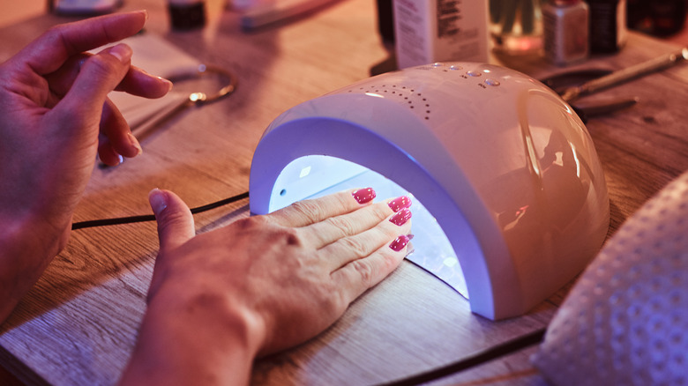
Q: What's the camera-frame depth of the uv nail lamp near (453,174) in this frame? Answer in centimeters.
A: I'd estimate 52.9 cm.
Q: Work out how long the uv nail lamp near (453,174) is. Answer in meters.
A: 0.200 m.
